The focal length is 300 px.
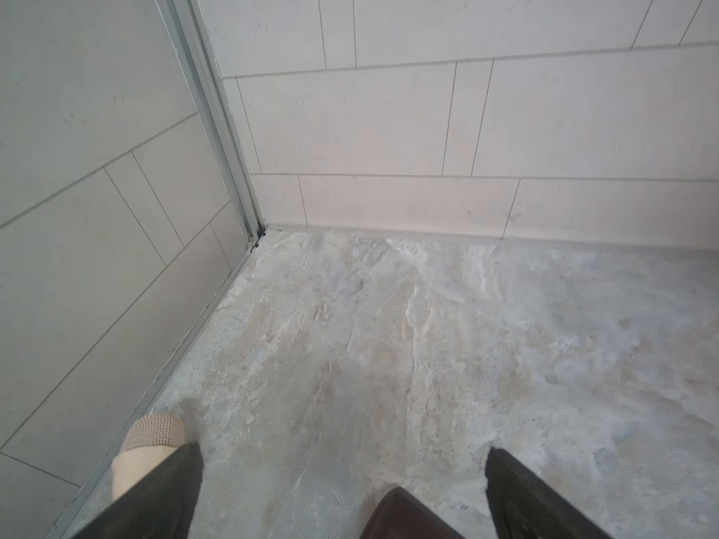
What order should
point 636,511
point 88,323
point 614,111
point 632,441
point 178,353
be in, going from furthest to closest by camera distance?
point 614,111, point 178,353, point 88,323, point 632,441, point 636,511

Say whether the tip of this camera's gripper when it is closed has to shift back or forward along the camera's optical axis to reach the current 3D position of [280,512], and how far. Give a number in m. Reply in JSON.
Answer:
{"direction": "forward", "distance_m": 0.122}

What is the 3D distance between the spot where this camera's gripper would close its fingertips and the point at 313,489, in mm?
171

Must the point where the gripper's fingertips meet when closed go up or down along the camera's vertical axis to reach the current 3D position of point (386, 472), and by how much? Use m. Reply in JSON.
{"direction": "down", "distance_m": 0.093}

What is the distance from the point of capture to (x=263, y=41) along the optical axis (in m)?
0.37

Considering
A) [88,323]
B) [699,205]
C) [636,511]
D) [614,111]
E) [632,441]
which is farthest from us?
[699,205]

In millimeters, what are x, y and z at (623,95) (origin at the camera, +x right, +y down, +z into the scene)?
(273, -168, 340)

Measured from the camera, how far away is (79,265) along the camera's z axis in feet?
0.88

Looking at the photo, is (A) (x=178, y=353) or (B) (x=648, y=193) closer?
(A) (x=178, y=353)

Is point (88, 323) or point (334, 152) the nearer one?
point (88, 323)

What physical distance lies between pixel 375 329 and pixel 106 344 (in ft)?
0.92

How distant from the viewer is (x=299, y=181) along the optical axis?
47.0cm

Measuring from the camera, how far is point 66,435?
0.845ft

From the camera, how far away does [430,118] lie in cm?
38.5

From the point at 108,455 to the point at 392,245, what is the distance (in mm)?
395

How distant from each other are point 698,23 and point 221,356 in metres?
0.54

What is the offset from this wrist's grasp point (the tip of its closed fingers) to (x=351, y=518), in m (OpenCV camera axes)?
(0.000, 0.112, 0.118)

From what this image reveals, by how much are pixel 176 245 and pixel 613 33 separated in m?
0.51

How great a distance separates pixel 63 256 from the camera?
0.26 meters

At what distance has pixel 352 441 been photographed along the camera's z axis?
246mm

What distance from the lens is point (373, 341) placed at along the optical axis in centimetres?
31.8

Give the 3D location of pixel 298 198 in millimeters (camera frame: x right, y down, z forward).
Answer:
(-102, -106, 489)

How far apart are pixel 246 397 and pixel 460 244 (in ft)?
1.05

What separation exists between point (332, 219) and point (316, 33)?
0.744 ft

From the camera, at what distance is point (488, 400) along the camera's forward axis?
0.27 meters

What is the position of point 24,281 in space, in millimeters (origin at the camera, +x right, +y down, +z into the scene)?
(-272, 8, 229)

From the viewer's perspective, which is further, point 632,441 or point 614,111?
point 614,111
